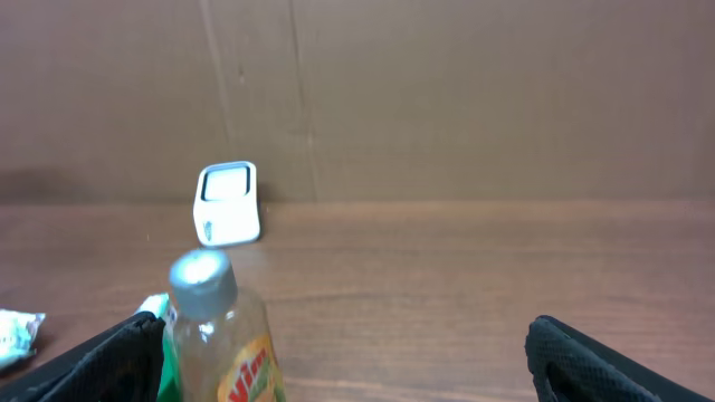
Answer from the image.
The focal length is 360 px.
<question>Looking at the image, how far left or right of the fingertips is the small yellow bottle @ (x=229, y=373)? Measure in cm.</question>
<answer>left: 6.8 cm</answer>
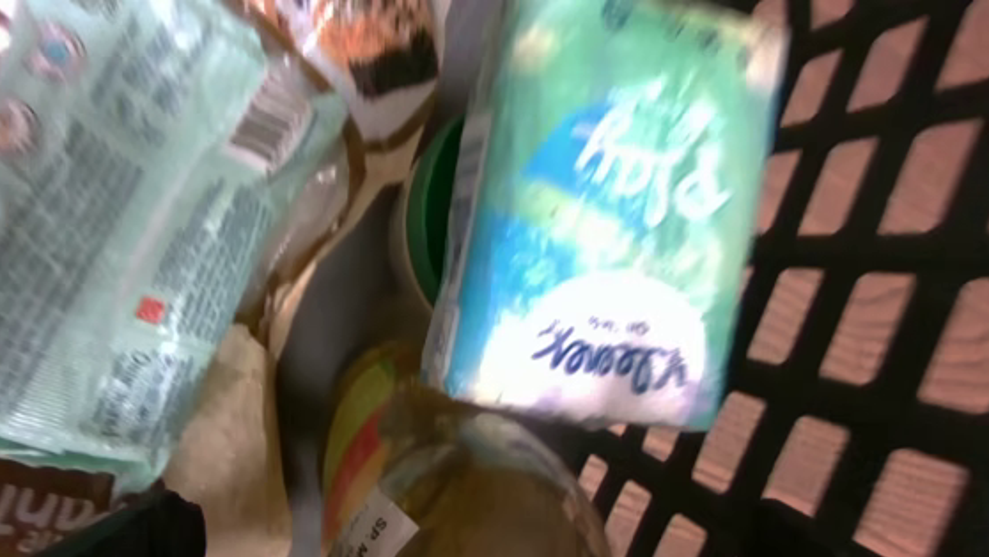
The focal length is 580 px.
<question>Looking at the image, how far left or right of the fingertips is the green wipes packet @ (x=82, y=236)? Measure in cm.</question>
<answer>left: 8.3 cm</answer>
